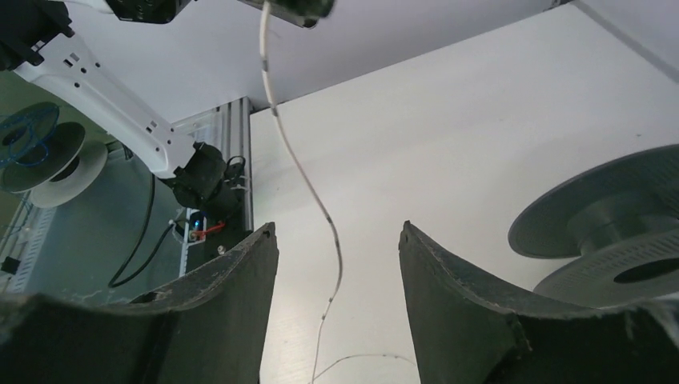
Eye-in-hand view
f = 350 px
From the viewpoint of this shot, is the surface at (656, 87) under 0.4 m away? Answer yes or no.
no
Along the viewing direction, how far away is the surface at (187, 118)? Give it in m.
0.816 m
What is the depth value of the surface at (441, 54)? Give it in m.
0.706 m
I want to know how far the surface at (71, 125) is from the camera. Give it in m.
0.772 m
Distance from camera to the surface at (433, 90) minus distance to the surface at (36, 19): what is it? Give it in m.
0.305 m
